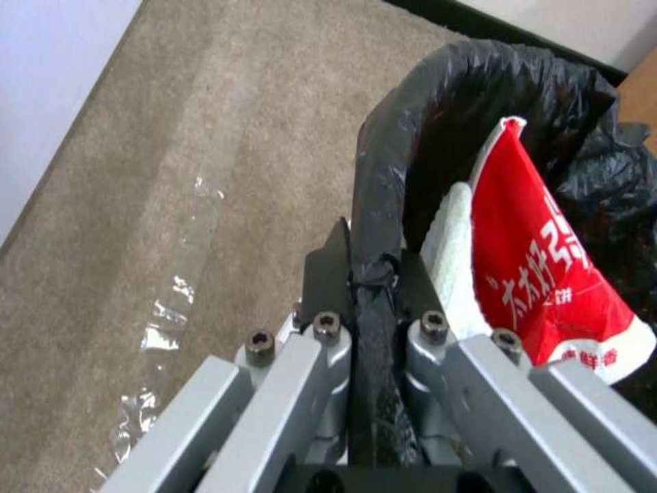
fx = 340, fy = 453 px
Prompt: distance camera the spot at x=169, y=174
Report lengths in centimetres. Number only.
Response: 53.8

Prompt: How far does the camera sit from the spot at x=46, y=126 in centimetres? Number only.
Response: 46.5

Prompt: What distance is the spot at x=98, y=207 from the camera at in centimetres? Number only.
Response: 49.7

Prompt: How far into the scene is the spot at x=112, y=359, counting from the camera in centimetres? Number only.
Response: 43.6

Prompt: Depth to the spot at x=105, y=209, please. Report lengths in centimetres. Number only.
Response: 49.8

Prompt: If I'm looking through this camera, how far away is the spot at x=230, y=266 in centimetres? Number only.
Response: 50.9

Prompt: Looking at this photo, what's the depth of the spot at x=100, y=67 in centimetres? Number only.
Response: 54.8

